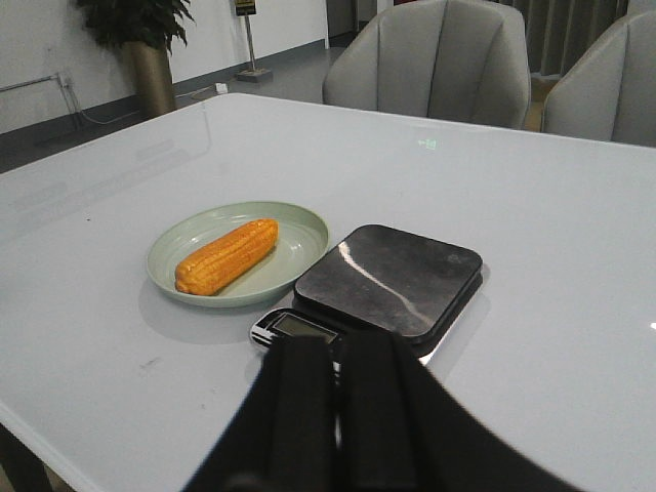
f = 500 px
From where the camera stands, is the surface at (584, 112) or the surface at (220, 213) closer?

the surface at (220, 213)

From where the camera stands, is the surface at (171, 139) or the surface at (618, 474) closer?

the surface at (618, 474)

From where the camera stands, is the surface at (393, 440) or the surface at (195, 362) closer?

the surface at (393, 440)

How far back from the lens is the surface at (488, 111)? (Unit: centimeters)

110.1 cm

Estimate the true distance between the surface at (220, 213) and the surface at (618, 474). (Unit: centimeters)

47.1 cm

